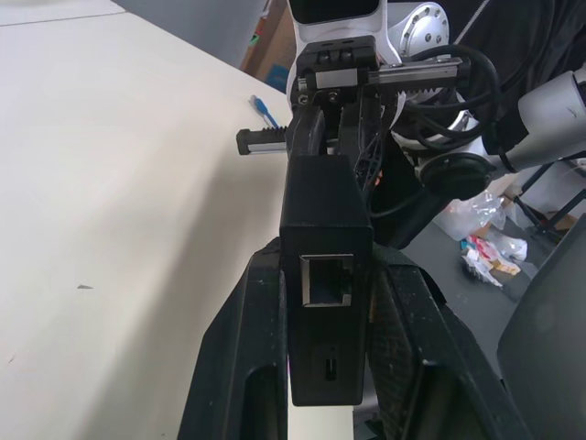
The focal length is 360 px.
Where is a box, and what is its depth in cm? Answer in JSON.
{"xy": [325, 276], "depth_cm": 8.0}
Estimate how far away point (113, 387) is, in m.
0.161
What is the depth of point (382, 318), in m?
0.072
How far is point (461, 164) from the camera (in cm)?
29.7
